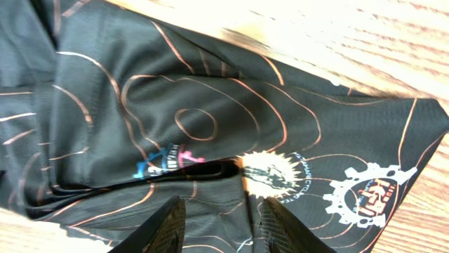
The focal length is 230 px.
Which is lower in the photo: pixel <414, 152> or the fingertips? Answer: In the photo, the fingertips appear lower than pixel <414, 152>.
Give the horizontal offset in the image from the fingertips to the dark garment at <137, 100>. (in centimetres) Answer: The left/right displacement of the dark garment at <137, 100> relative to the tool tip is 4.4 centimetres left.
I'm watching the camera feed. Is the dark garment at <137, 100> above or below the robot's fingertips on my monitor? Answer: In the camera image, the dark garment at <137, 100> is above the robot's fingertips.
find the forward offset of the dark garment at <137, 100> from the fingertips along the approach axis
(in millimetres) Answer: The remaining forward travel before the fingers are even with the dark garment at <137, 100> is 41 millimetres.
